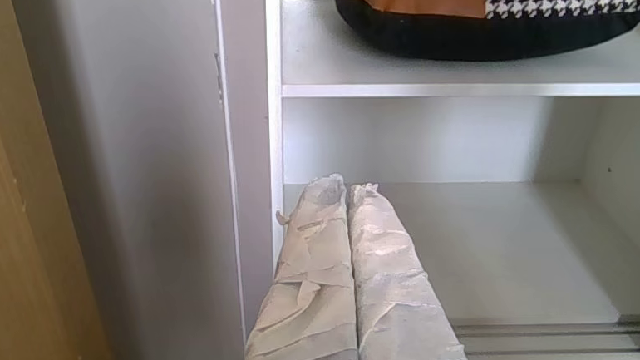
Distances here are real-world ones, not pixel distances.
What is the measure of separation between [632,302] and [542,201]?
0.309 metres

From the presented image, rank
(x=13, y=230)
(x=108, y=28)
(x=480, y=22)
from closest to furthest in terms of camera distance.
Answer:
(x=13, y=230), (x=108, y=28), (x=480, y=22)

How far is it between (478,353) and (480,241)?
0.306 meters

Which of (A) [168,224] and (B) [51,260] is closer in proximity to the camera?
(B) [51,260]

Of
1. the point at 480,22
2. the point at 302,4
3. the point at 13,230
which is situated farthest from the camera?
the point at 302,4

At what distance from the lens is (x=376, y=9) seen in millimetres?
714

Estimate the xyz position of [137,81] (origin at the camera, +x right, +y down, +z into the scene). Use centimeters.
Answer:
(-18.4, -9.8, 54.7)

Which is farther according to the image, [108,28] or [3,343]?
[108,28]

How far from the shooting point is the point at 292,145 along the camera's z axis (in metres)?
1.219

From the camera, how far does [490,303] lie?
0.986m

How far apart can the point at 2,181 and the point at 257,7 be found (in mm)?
332

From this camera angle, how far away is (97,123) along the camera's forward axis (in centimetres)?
56.0

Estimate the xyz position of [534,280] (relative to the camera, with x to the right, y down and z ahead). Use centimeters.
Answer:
(40.4, 19.2, 104.1)

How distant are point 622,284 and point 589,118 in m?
0.395

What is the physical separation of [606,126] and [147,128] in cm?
103.9

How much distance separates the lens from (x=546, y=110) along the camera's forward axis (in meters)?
1.233

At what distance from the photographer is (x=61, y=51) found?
0.518 metres

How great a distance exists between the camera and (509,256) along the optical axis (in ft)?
3.594

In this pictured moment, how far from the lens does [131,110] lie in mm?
560

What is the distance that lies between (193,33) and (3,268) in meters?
0.303

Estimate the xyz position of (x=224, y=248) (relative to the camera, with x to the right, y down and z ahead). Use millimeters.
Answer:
(-121, 86, 679)

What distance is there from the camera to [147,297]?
69.0 centimetres

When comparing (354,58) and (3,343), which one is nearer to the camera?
(3,343)
